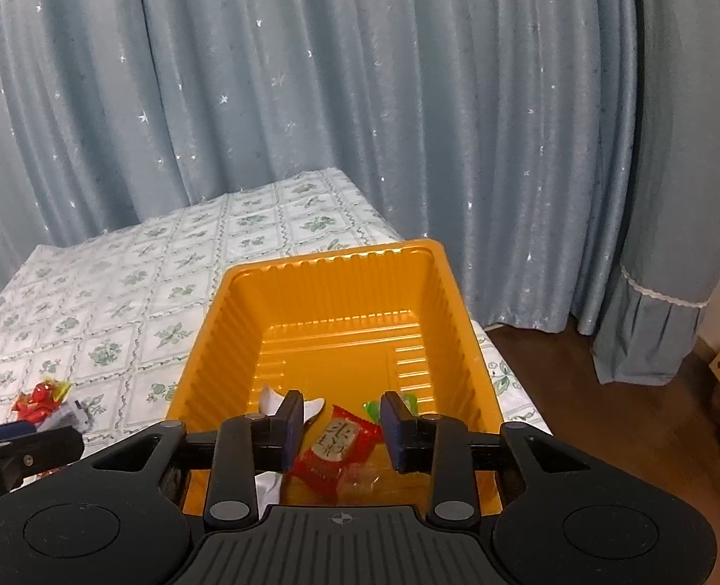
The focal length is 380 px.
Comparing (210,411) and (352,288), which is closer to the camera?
(210,411)

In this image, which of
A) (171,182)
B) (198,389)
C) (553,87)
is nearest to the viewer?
(198,389)

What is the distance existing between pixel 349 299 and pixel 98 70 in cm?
70.4

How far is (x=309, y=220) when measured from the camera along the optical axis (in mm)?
583

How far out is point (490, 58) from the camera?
77.9 centimetres

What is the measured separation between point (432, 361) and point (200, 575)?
0.940 ft

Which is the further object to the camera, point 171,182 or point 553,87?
point 553,87

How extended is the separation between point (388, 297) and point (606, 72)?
1019mm

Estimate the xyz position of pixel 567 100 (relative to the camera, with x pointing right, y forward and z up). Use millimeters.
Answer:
(589, 870, 547)

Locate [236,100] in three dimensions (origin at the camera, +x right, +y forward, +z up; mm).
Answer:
(-262, 729, 422)

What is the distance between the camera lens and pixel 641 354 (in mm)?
1014

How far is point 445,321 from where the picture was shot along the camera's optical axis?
0.290 m

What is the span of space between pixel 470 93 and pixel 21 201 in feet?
3.587

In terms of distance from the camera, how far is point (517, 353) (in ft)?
4.302

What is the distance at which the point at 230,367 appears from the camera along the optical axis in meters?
0.308

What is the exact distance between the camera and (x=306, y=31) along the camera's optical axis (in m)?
0.626

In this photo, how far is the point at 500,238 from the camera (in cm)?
116.1

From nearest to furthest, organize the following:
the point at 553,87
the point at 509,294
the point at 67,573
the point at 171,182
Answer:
the point at 67,573
the point at 171,182
the point at 553,87
the point at 509,294

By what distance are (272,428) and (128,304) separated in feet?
1.561

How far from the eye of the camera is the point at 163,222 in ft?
2.324

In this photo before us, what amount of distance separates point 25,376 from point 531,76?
1.267m

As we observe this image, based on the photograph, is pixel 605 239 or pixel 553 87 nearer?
pixel 553 87

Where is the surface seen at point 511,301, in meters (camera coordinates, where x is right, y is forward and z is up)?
(0.552, 1.320, -0.031)
